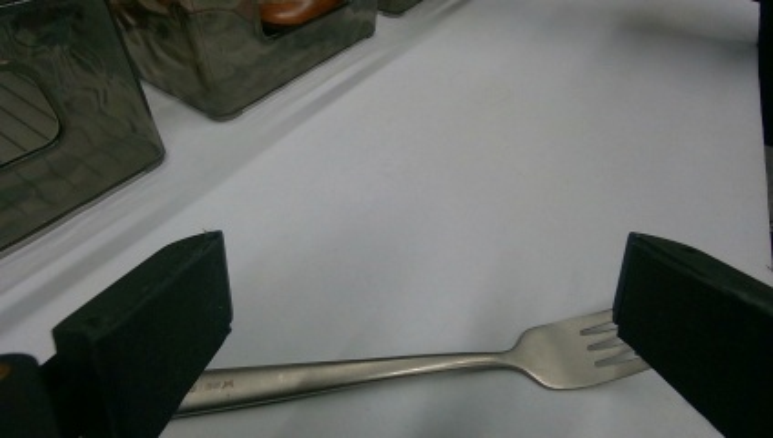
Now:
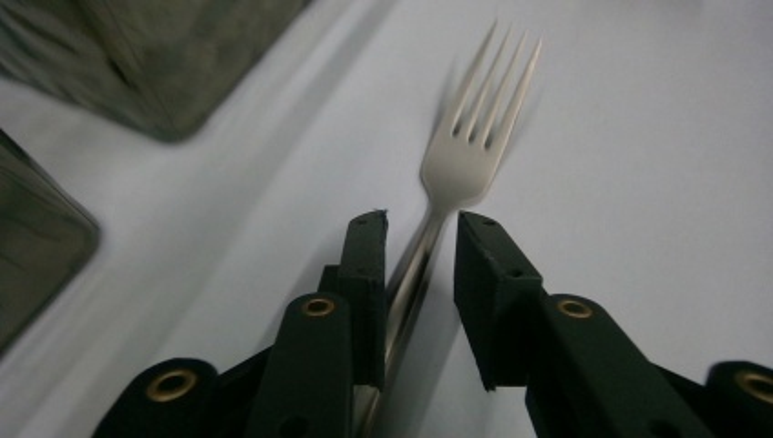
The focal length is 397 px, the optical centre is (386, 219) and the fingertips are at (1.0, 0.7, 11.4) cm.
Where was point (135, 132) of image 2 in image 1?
[199, 112]
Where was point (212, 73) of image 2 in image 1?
[250, 86]
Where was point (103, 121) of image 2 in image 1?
[184, 105]
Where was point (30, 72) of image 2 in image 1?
[153, 74]
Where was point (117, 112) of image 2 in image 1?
[193, 99]
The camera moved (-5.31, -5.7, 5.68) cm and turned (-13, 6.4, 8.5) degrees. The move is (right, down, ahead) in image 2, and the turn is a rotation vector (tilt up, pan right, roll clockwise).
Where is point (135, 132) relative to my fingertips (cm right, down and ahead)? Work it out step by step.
In image 1: (199, 112)
Lens distortion: small
Corrected for the turn = (199, 112) rotated by (13, -6.4, -8.5) degrees = (98, 35)
Shift in y = 35 - 132 = -97 px
Pixels from centre = 35 - 219 = -184 px
Depth = (focal length · move down - pixels from centre · move ahead) / shift = (397 · (-5.7) - (-184) · 5.68) / (-97) = (-2262.9 - (-1045.12)) / (-97) = -1217.78 / (-97) = 12.6 cm
Right of the camera = (x - centre x) · depth / focal length = (135 - 386) · 12.6 / 397 = -8.0 cm
Down from the camera = (y - centre y) · depth / focal length = (132 - 219) · 12.6 / 397 = -2.8 cm
Offset = (right, down, depth) - fingertips = (-8.0, -2.8, 12.6) - (1.0, 0.7, 11.4) = (-9.0, -3.5, 1.2) cm
Between the fingers? no
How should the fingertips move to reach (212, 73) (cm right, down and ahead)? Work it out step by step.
In image 1: (250, 86)
Lens distortion: small
Corrected for the turn = (250, 86) rotated by (13, -6.4, -8.5) degrees = (151, -5)
Shift in y = -5 - 73 = -78 px
Pixels from centre = -5 - 219 = -224 px
Depth = (focal length · move down - pixels from centre · move ahead) / shift = (397 · (-5.7) - (-224) · 5.68) / (-78) = (-2262.9 - (-1272.32)) / (-78) = -990.58 / (-78) = 12.7 cm
Right of the camera = (x - centre x) · depth / focal length = (212 - 386) · 12.7 / 397 = -5.6 cm
Down from the camera = (y - centre y) · depth / focal length = (73 - 219) · 12.7 / 397 = -4.7 cm
Offset = (right, down, depth) - fingertips = (-5.6, -4.7, 12.7) - (1.0, 0.7, 11.4) = (-6.6, -5.4, 1.3) cm
Between the fingers? no
